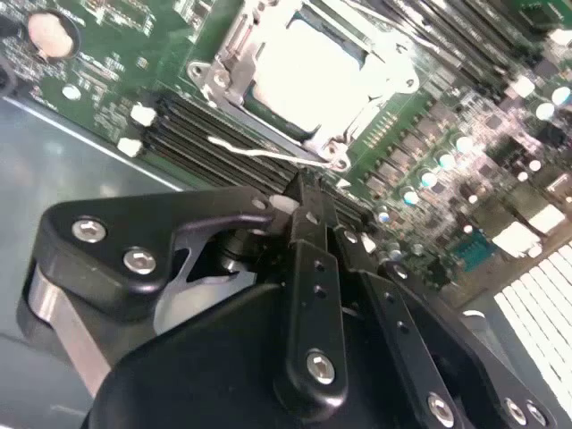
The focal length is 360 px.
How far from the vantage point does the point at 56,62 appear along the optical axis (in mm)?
182

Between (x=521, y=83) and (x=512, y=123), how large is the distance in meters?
0.021

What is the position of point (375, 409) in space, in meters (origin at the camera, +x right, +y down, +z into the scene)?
(0.017, 0.037, 0.067)

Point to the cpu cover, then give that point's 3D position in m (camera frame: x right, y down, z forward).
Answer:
(371, 99), at (0.046, -0.060, 0.187)

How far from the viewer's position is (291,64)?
173 mm

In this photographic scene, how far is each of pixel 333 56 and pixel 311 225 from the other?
3.96 inches

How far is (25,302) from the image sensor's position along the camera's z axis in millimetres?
74

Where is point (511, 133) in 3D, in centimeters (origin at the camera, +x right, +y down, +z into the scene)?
(12.6, -4.4, 19.5)

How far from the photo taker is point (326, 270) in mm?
91

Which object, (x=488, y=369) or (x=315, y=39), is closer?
(x=488, y=369)

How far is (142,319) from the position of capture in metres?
0.069

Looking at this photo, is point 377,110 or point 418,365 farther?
point 377,110

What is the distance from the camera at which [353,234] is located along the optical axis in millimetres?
127

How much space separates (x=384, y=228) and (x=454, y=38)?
0.116m

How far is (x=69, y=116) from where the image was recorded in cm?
19.7

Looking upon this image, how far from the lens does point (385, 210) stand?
22.6 centimetres

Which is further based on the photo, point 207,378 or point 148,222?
point 148,222

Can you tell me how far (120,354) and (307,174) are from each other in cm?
10.8
